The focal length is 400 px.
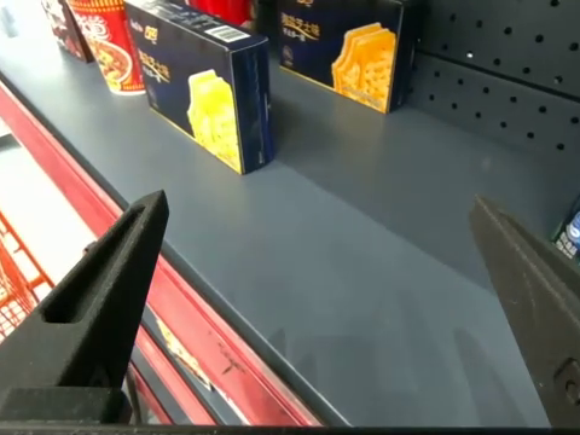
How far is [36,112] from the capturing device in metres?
0.41

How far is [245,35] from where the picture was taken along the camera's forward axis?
0.923 ft

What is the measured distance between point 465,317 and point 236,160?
0.20 metres

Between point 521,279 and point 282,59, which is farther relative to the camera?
point 282,59

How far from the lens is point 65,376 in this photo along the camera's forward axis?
2.62 inches

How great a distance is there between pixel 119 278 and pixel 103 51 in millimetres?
400

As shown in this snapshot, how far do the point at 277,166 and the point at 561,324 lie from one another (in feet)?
0.90

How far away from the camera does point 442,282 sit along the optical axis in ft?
0.82

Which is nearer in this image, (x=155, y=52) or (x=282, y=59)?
(x=155, y=52)

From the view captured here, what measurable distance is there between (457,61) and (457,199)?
15.3 centimetres

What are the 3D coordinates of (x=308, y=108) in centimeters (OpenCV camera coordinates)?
(2.0, -11.2, 40.7)

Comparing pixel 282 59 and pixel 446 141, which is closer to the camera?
pixel 446 141

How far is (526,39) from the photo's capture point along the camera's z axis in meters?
0.32

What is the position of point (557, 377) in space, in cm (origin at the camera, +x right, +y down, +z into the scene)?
(5.7, 3.4, 8.2)

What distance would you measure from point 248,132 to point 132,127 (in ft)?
0.49

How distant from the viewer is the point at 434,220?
288 mm

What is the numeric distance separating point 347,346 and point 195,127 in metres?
0.23

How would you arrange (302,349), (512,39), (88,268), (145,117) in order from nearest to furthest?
(88,268), (302,349), (512,39), (145,117)

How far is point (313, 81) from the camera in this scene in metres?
0.45

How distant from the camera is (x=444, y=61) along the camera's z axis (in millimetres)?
377

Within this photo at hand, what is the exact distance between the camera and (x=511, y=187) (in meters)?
0.31

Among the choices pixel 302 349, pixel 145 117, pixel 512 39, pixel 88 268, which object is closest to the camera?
pixel 88 268

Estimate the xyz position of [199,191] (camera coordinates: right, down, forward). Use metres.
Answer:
(-0.072, -0.020, 0.320)
